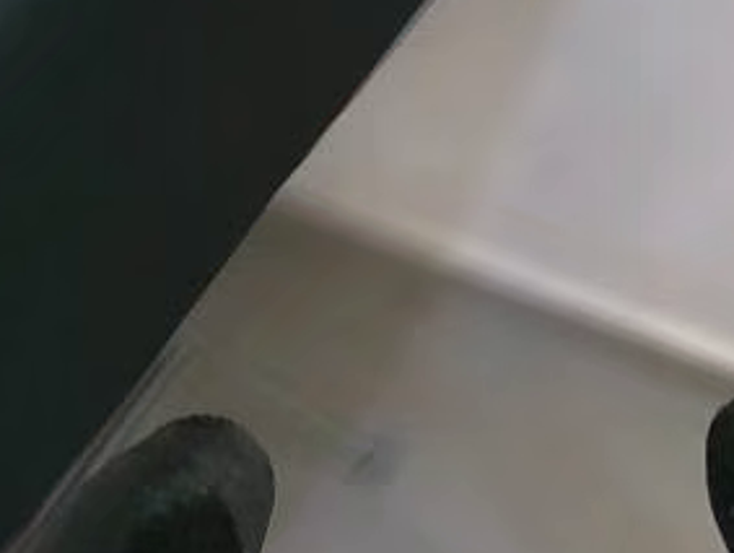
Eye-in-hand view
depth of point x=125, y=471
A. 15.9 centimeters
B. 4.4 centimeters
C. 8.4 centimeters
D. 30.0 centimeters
C. 8.4 centimeters

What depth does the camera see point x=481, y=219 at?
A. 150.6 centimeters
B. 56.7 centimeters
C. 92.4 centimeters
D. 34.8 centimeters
C. 92.4 centimeters

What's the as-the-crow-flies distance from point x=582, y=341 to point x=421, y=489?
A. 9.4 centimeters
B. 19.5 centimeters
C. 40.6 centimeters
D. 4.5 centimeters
B. 19.5 centimeters

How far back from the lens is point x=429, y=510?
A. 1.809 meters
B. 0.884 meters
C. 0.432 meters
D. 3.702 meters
B. 0.884 meters

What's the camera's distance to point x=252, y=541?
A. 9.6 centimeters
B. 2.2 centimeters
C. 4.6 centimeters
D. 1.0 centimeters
A. 9.6 centimeters

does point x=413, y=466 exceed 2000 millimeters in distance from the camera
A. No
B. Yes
A. No

